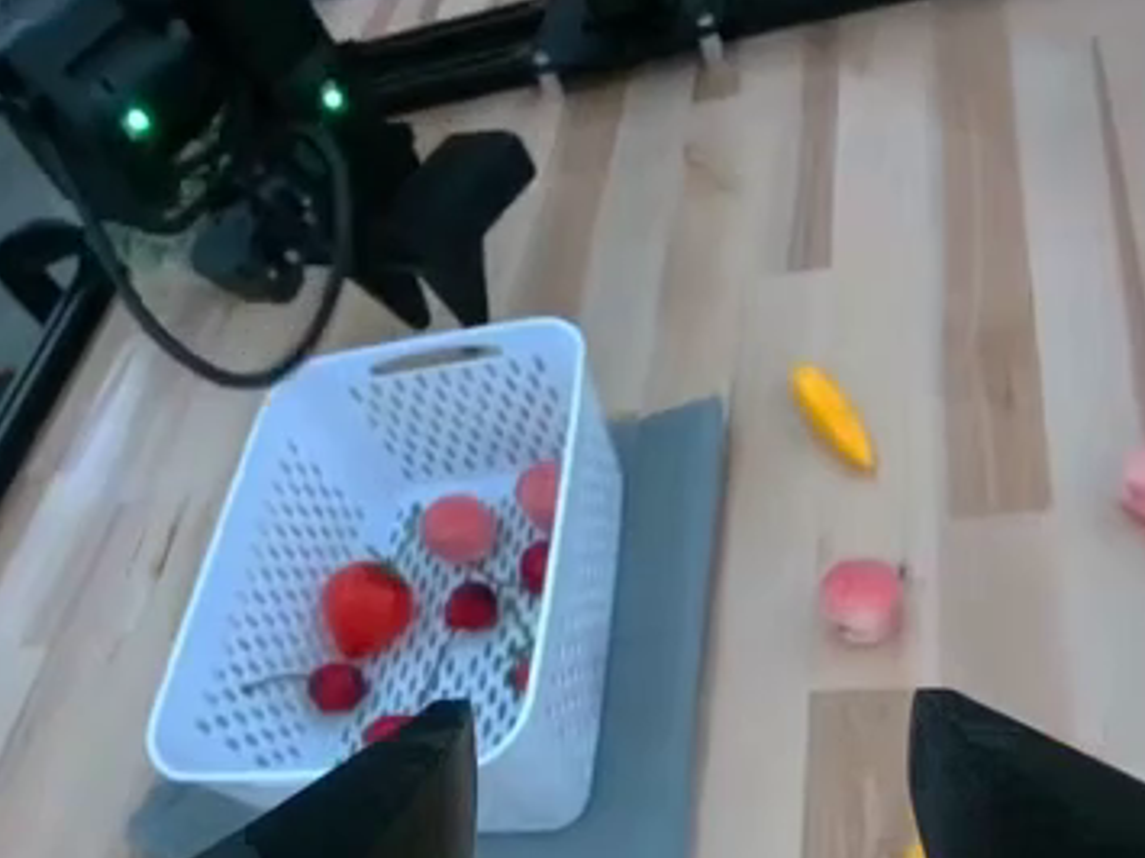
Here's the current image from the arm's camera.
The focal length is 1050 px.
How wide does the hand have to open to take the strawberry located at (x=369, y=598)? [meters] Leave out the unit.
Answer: 0.039
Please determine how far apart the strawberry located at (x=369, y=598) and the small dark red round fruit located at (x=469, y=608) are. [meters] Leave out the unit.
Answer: 0.043
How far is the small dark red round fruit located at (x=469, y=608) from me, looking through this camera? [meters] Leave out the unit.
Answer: 0.439
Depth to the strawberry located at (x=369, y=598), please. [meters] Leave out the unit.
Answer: 0.443
